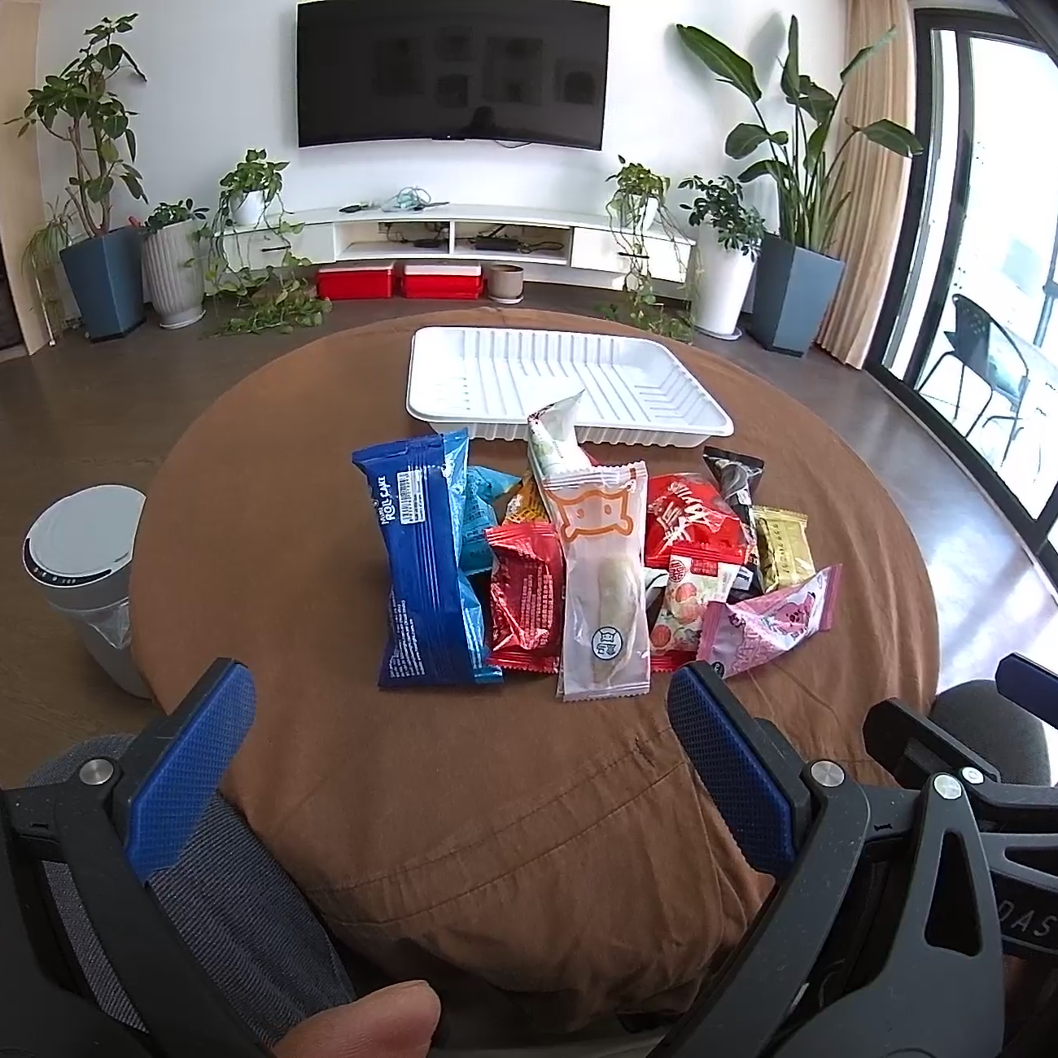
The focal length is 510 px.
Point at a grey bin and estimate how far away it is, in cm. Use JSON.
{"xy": [83, 570], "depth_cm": 51.6}
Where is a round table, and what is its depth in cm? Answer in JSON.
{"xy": [281, 505], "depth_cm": 34.3}
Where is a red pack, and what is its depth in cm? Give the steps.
Position in the image: (524, 599)
Opposite edges: (524, 520), (527, 671)
Size in pixels = sqrt((527 - 524)**2 + (671 - 520)**2) = 151 px
Physical size ~ 7.6 cm
Distance = focal length * physical size / size in pixels = 510 * 7.6 / 151 = 25.7 cm
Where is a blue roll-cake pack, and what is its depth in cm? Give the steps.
Position in the image: (425, 562)
Opposite edges: (407, 439), (441, 686)
Size in pixels = sqrt((441 - 407)**2 + (686 - 439)**2) = 249 px
Physical size ~ 12.0 cm
Distance = focal length * physical size / size in pixels = 510 * 12.0 / 249 = 24.6 cm
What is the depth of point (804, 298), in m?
1.75
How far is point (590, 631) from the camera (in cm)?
23.5
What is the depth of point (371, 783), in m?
0.20
